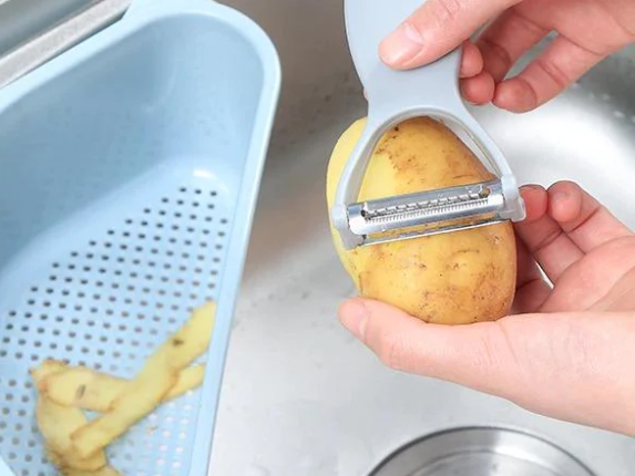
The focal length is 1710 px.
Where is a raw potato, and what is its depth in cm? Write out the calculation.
Location: (428, 259)
Edges: (364, 120), (472, 321)
Apparent size = sqrt((472 - 364)**2 + (321 - 120)**2) = 228 px
Actual size ~ 8.5 cm
Distance from the camera = focal length * actual size / apparent size = 1710 * 8.5 / 228 = 63.8 cm
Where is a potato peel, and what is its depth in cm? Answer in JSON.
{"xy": [116, 415], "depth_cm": 70.6}
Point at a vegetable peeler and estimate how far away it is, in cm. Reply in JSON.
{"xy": [403, 95], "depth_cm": 64.4}
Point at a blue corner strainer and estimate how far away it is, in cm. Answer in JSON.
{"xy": [72, 251], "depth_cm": 75.3}
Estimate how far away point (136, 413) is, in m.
0.71
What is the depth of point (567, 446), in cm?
76.5
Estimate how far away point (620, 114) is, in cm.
81.1
